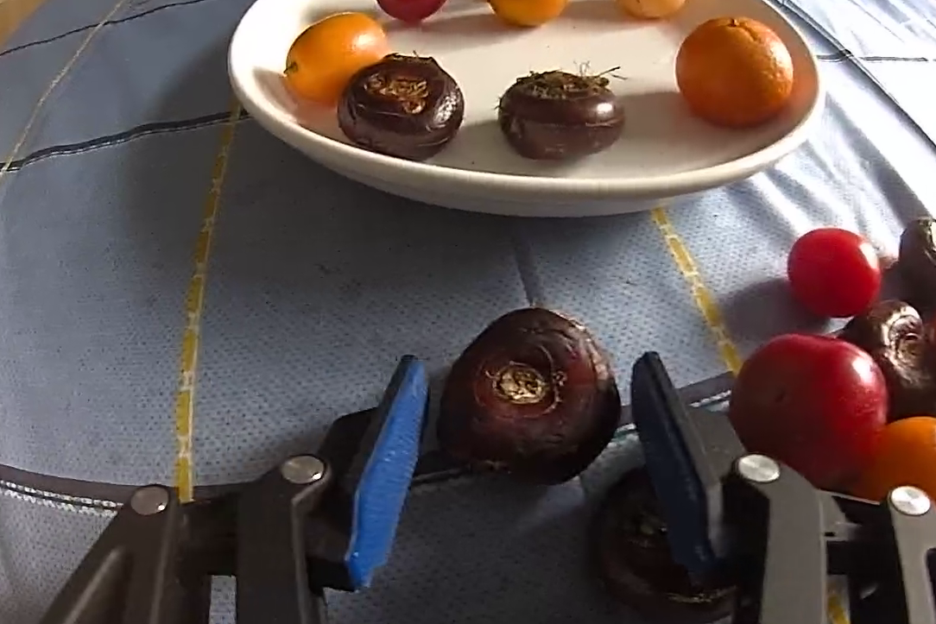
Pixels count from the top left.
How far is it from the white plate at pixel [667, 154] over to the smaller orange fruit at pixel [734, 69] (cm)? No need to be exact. 4 cm.
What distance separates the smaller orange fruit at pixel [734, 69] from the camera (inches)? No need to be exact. 7 in.
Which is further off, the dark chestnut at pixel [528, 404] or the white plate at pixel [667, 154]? The white plate.
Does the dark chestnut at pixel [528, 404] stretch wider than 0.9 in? Yes.
